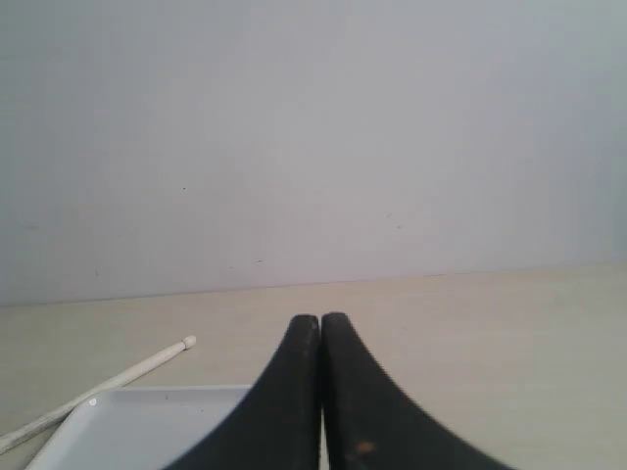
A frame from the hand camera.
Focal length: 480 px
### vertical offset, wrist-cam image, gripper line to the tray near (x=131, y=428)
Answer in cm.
26.5 centimeters down

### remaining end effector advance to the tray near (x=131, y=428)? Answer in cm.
25.4 centimeters

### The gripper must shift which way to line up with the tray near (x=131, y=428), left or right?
left

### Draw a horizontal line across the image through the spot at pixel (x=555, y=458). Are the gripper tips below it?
no

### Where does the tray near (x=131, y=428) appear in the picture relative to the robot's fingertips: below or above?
below

